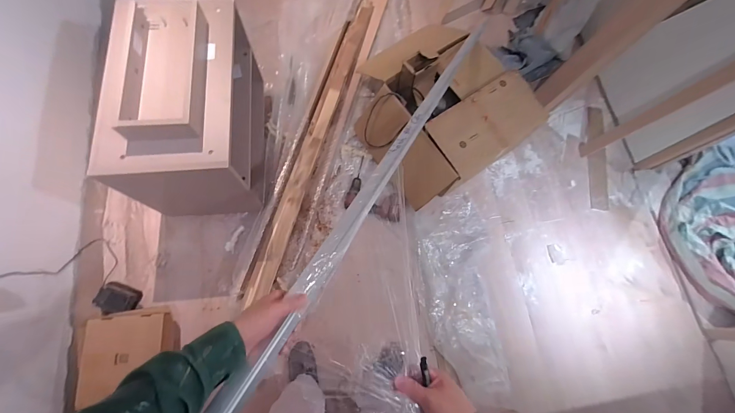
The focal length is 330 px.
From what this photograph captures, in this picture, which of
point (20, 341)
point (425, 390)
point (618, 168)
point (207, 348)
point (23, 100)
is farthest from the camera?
point (618, 168)

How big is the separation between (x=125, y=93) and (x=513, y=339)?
1.509 m

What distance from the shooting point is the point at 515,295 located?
1.308 metres

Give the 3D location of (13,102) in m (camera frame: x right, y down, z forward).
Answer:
(-1.182, -0.348, 1.091)

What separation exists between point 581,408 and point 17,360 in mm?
1833

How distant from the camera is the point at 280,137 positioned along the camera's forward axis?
4.510 ft

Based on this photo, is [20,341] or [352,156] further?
[352,156]

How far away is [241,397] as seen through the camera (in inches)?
16.63

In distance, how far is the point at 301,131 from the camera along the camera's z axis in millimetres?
1349

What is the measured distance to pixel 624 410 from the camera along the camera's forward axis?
1.199 meters

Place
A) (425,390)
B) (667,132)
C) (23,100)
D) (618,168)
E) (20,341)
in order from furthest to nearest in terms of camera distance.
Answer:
(618,168) > (667,132) > (23,100) > (20,341) > (425,390)

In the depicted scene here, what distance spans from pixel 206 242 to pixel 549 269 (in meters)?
1.401

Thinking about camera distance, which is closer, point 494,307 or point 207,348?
point 207,348

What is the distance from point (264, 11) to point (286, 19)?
11.1 centimetres

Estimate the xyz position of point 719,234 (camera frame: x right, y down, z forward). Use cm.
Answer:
(137.3, 11.0, 127.7)

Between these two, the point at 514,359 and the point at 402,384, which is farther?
the point at 514,359

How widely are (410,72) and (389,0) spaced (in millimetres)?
626

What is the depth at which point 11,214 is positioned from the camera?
1.022 metres

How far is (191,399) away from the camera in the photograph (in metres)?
0.380

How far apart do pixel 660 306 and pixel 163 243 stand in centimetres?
199.6

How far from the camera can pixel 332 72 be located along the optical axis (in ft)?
4.768

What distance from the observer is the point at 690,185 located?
52.98 inches

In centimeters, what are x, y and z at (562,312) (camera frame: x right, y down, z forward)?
(78.2, 42.7, 131.1)
